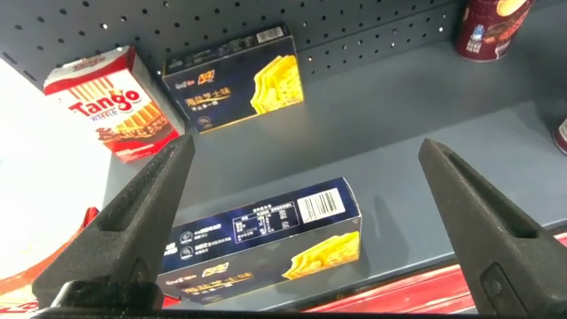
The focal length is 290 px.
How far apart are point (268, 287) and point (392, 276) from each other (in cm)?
12.0

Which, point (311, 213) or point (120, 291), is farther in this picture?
point (311, 213)

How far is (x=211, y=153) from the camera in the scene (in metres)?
0.408

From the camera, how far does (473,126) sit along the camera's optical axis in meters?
0.357

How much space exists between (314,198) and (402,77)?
0.294m

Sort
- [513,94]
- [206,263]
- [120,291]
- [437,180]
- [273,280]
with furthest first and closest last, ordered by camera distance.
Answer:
[513,94], [273,280], [206,263], [437,180], [120,291]

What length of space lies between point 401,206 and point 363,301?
105 millimetres

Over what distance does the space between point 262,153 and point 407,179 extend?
0.180 metres

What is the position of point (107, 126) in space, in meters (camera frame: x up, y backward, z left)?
(0.045, -0.368, 0.220)

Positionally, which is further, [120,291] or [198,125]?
[198,125]

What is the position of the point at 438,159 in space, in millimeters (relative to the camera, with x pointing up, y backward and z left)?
(1, -109, -57)

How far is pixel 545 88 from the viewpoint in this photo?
0.369m

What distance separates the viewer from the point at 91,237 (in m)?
0.070

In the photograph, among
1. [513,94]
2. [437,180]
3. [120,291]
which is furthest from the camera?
[513,94]

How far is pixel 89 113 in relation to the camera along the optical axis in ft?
1.141

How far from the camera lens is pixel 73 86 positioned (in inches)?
12.51

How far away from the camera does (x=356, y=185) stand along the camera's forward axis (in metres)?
0.340

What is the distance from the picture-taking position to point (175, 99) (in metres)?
0.379

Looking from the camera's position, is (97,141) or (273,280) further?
(97,141)

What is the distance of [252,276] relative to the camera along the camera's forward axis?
251mm

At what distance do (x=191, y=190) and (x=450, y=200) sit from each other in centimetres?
32.6

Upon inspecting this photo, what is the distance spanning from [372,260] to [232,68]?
10.67 inches

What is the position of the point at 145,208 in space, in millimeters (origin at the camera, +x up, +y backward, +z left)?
(-12, -79, 37)
